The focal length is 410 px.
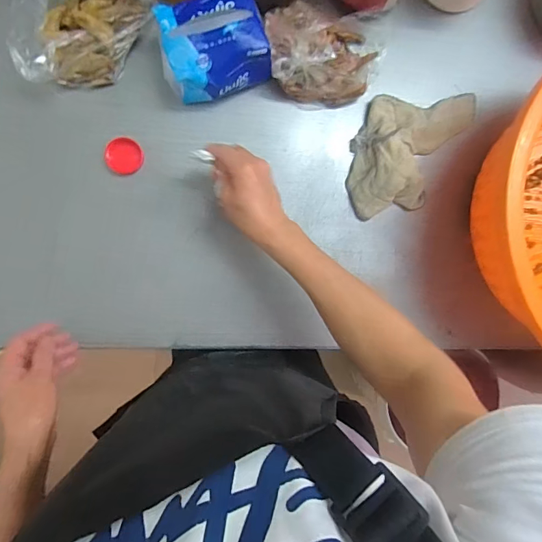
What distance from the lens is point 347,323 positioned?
39.7cm

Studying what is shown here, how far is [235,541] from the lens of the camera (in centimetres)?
18.8

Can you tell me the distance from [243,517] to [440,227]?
47.7 cm

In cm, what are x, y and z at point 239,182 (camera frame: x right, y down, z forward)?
(-3.2, -9.5, 43.5)

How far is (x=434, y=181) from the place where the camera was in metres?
0.560

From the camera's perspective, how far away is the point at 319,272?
41.4 cm

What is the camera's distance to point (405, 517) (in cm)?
17.3

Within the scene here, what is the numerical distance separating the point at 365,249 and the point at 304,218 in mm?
95

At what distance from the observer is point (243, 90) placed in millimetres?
525

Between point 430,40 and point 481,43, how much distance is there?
0.083 metres

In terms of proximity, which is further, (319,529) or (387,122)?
(387,122)

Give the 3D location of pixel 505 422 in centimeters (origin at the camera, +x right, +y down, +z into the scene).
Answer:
(13.4, 8.5, 23.2)

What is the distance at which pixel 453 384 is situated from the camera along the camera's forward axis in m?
0.345

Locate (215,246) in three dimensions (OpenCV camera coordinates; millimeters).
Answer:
(-69, -34, 532)

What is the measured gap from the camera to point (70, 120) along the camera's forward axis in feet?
1.680

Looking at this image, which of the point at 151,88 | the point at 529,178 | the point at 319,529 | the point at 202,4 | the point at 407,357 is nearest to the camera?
the point at 319,529

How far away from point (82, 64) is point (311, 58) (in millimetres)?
270

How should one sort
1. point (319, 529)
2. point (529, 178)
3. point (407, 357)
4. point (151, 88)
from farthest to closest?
point (529, 178), point (151, 88), point (407, 357), point (319, 529)

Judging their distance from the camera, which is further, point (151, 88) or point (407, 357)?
point (151, 88)

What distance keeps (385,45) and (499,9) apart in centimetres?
19.8

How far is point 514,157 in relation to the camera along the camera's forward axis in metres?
0.404

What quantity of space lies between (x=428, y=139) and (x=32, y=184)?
51.0 centimetres

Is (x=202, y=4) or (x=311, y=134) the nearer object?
(x=202, y=4)
